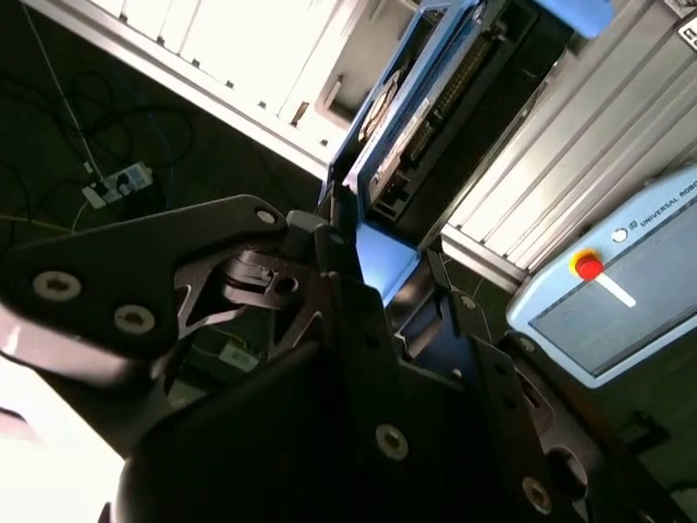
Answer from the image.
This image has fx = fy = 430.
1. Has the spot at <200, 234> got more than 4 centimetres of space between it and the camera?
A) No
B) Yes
B
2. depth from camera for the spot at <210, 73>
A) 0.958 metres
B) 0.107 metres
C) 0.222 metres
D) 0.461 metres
D
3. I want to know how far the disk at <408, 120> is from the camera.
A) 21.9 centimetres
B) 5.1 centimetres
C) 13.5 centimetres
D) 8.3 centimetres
C
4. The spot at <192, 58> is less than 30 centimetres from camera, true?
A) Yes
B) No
B
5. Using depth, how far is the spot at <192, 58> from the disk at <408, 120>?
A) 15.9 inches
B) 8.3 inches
A
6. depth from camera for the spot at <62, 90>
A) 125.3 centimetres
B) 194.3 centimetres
A
